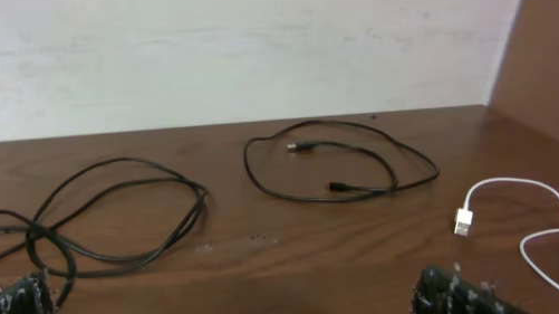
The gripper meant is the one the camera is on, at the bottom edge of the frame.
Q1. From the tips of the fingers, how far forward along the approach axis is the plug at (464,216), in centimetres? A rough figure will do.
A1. 24 centimetres forward.

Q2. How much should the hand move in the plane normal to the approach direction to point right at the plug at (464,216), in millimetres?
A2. Shift 238 millimetres right and 117 millimetres down.

